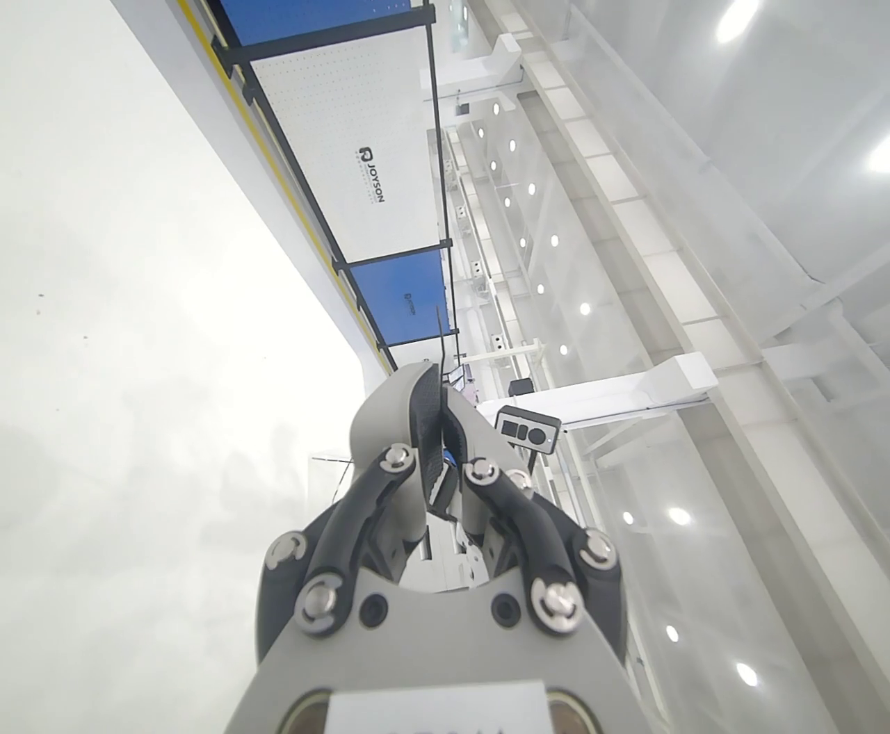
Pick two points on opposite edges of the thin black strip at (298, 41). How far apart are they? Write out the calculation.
Actual span ≈ 86.6 cm
Edges: (225, 57), (434, 13)
Span in pixels = √((434 - 225)² + (57 - 13)²) = 214 px
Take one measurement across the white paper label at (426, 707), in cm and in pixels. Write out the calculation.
Actual span ≈ 3.3 cm
Edges: (329, 707), (547, 707)
Span in pixels = 547 - 329 = 218 px
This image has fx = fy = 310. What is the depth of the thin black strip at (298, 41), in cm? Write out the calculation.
Depth = focal length × actual span / span in pixels = 310 × 86.6 / 214 = 125.4 cm
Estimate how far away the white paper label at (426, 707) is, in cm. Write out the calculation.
Depth = focal length × actual span / span in pixels = 310 × 3.3 / 218 = 4.7 cm
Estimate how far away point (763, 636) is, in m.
2.66
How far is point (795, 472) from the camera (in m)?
2.38
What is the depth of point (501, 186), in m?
5.38
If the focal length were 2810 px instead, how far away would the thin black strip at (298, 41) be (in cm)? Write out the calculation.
Depth = focal length × actual span / span in pixels = 2810 × 86.6 / 214 = 1137.1 cm
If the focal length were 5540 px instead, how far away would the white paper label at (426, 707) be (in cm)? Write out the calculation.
Depth = focal length × actual span / span in pixels = 5540 × 3.3 / 218 = 83.9 cm
